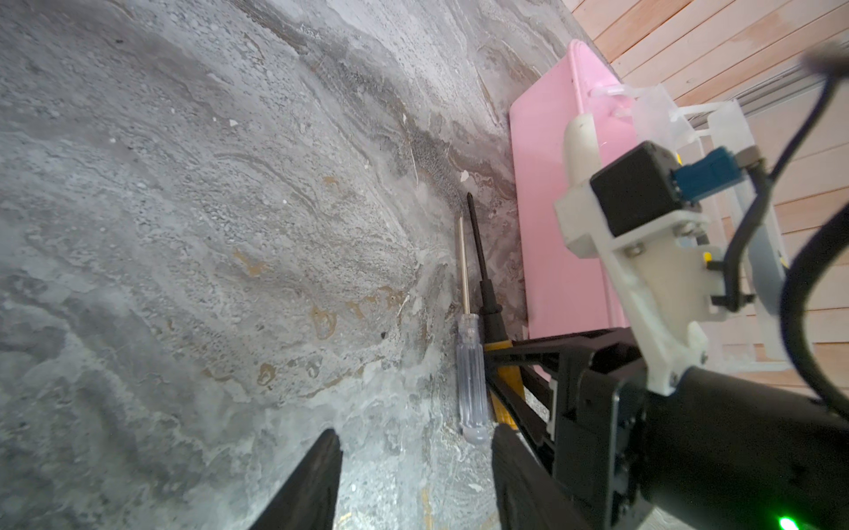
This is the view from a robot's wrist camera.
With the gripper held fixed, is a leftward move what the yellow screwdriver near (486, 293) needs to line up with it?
Yes.
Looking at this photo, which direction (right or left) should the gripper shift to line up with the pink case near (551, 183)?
right
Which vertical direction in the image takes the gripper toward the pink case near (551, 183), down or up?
up
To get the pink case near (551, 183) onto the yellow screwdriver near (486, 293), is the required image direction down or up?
down
